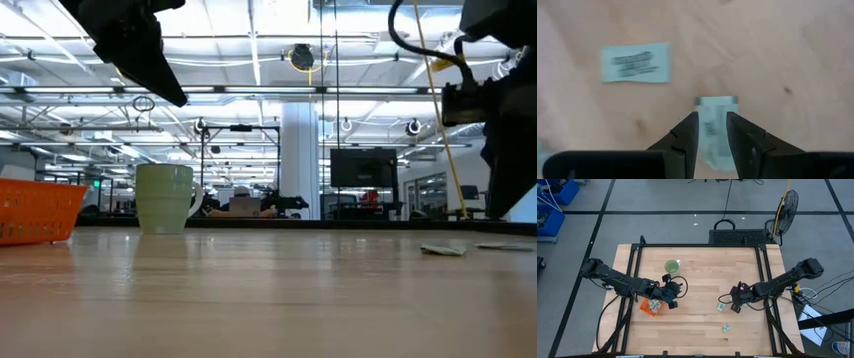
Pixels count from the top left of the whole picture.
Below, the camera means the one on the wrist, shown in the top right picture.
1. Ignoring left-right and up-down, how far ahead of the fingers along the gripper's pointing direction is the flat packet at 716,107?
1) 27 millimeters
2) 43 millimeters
1) 27 millimeters
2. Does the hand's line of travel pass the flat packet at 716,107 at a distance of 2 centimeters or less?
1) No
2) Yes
2) Yes
